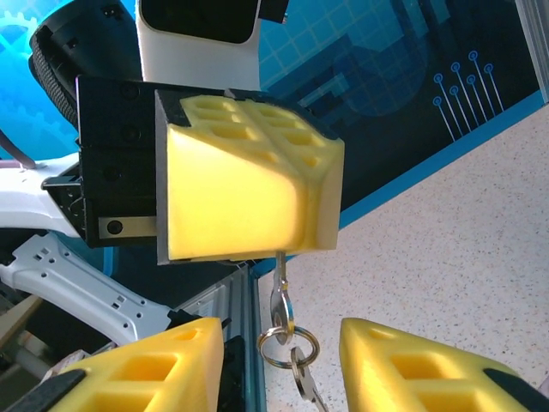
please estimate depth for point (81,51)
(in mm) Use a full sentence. The range from the camera to point (81,51) is 179 millimeters.
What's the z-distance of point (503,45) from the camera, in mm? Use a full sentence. Point (503,45) is at a depth of 637 millimeters.
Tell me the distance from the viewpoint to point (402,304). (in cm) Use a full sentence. In this image, the depth of point (402,304) is roughly 44.1 centimeters.
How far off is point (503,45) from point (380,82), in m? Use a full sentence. The real-world distance between point (380,82) and point (503,45) is approximately 0.245 meters.
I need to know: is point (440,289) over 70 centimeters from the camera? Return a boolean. False
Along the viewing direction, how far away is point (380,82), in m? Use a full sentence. The camera is separated from point (380,82) by 0.647 meters.
